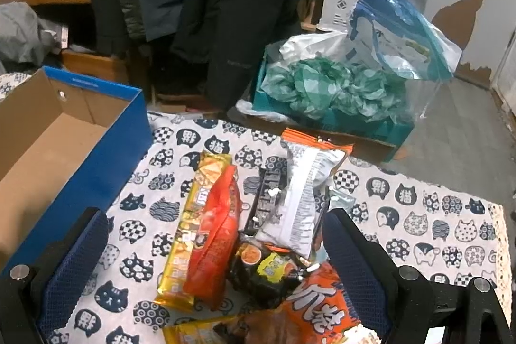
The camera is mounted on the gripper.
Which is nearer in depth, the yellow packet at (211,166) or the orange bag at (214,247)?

the orange bag

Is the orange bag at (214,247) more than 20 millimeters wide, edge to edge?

yep

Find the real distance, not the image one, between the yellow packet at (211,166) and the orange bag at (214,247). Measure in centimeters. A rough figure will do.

13 centimeters

